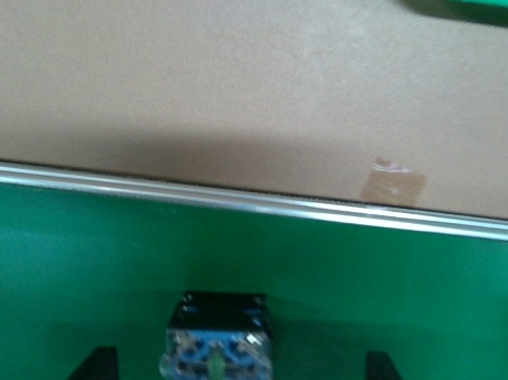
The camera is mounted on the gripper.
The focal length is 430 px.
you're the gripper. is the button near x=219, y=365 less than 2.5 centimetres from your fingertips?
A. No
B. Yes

B.

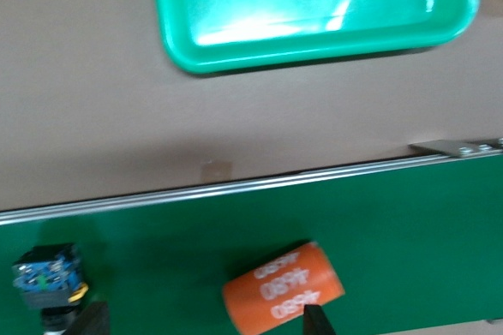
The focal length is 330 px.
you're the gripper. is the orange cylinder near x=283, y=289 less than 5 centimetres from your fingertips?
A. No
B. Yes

A.

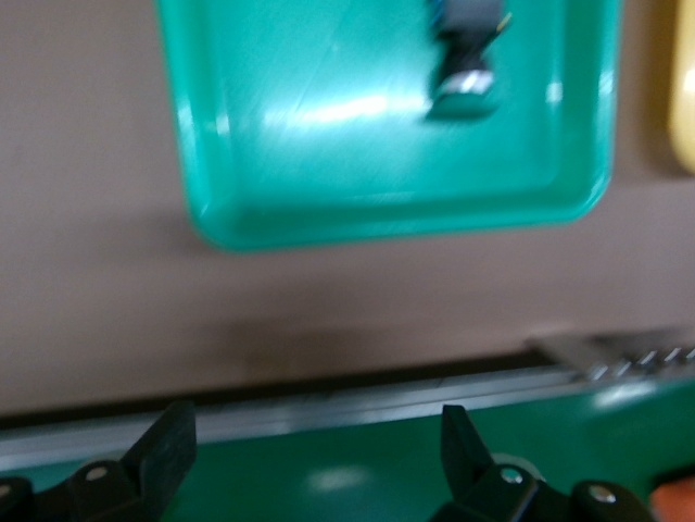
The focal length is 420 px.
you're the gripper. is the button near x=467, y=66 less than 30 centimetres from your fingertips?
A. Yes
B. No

A.

